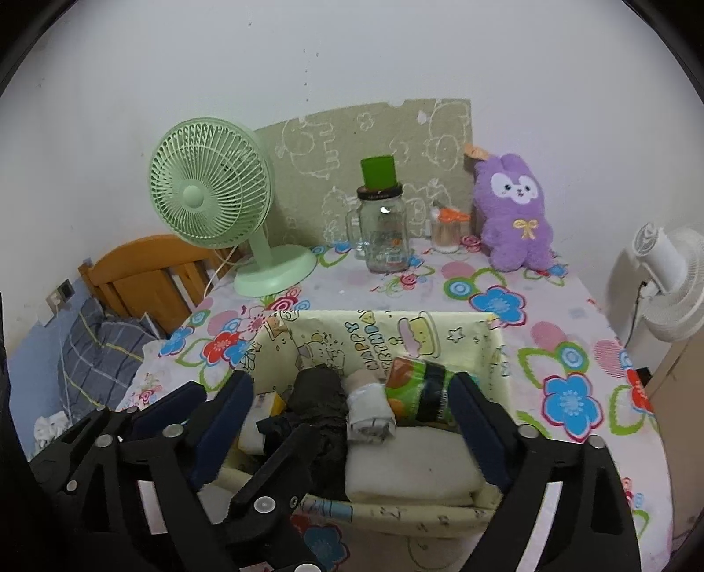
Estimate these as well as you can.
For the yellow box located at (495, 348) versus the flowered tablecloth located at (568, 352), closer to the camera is the yellow box.
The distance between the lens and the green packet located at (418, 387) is 19.6cm.
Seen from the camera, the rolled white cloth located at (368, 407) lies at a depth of 17.2cm.
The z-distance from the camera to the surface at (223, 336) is 39.2cm.
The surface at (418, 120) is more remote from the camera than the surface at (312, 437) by 30.2cm.
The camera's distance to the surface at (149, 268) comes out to 68.7cm.
